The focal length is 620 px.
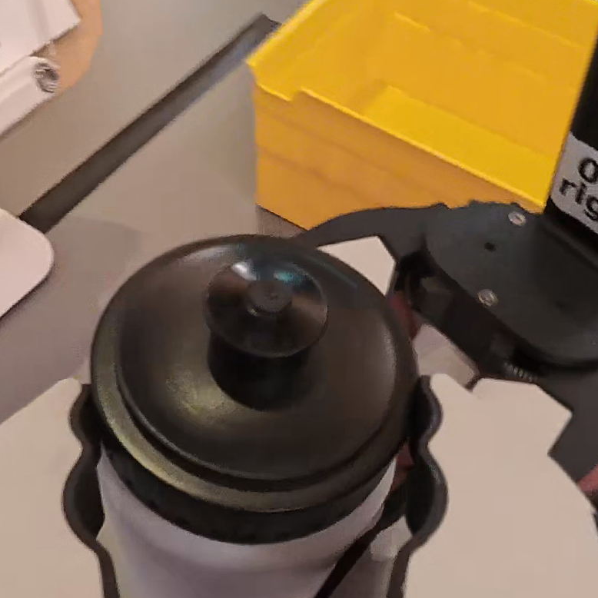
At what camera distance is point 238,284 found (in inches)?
4.43

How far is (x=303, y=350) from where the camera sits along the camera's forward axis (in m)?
0.106

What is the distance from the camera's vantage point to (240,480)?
0.336ft

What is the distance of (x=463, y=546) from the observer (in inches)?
3.12

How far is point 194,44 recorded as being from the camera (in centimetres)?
56.5

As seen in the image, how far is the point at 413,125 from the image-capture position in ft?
1.761

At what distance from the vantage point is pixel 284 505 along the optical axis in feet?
0.341
